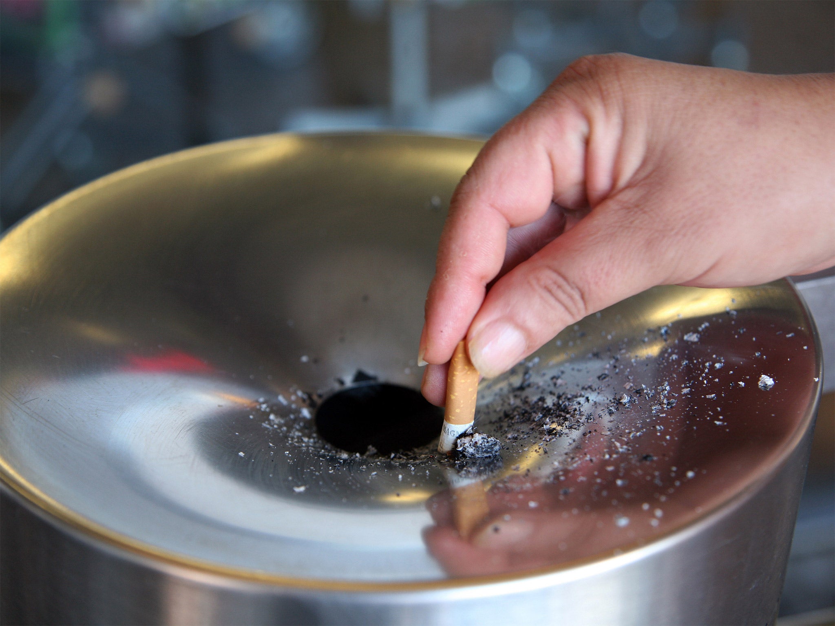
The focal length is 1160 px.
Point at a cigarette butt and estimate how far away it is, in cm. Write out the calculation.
Position in the image: (458, 398)
Edge pixels: (447, 453), (463, 342)
Size in pixels = √((463 − 447)² + (453 − 342)²) = 112 px
Physical size ≈ 2.7 cm
Depth = focal length × physical size ÷ size in pixels = 1160 × 2.7 ÷ 112 = 28.0 cm
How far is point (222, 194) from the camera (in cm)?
34.8
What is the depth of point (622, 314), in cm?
31.1
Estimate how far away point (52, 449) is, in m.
0.25
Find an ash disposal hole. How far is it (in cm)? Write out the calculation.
Position in the image: (377, 418)
Edge pixels: (316, 418), (442, 420)
Size in pixels = √((442 − 316)² + (420 − 418)²) = 126 px
Physical size ≈ 3.5 cm
Depth = focal length × physical size ÷ size in pixels = 1160 × 3.5 ÷ 126 = 32.2 cm
